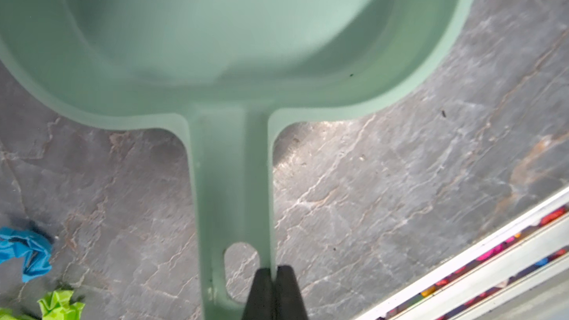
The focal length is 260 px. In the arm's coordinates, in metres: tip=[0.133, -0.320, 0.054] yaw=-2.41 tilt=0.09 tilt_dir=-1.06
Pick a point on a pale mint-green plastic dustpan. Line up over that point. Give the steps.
Pale mint-green plastic dustpan: pixel (217, 22)
Spot straight below the gripper: (263, 204)
Error right in the image ≈ -0.017 m
Error up in the image ≈ 0.083 m
Image right, in the arm's axes = (cos(yaw), sin(yaw)) = (cos(-2.41), sin(-2.41)) = (-0.744, -0.668)
Image up, in the arm's axes = (-sin(yaw), cos(yaw)) = (0.668, -0.744)
Move = error right × image right + error up × image up = -0.017 × (-0.744, -0.668) + 0.083 × (0.668, -0.744) = (0.068, -0.050) m
Target = tip + move = (0.133, -0.320) + (0.068, -0.050) = (0.201, -0.370) m
Distance to move = √(0.068² + (-0.050)²) = 0.084 m
Lined up before moving (within 0.02 m)? 0.084 ≥ 0.02, so no
